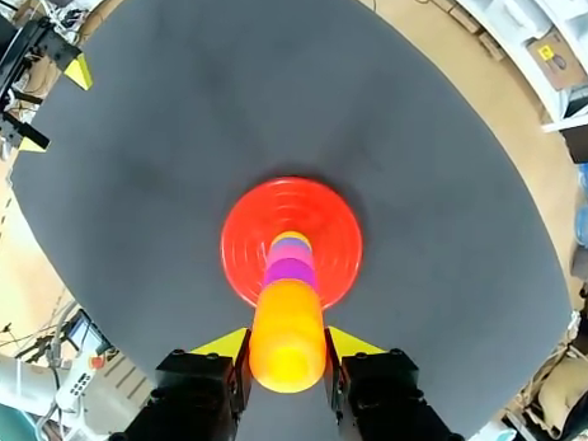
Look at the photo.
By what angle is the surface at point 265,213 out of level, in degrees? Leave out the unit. 4
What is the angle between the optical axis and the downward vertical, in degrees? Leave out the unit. 4
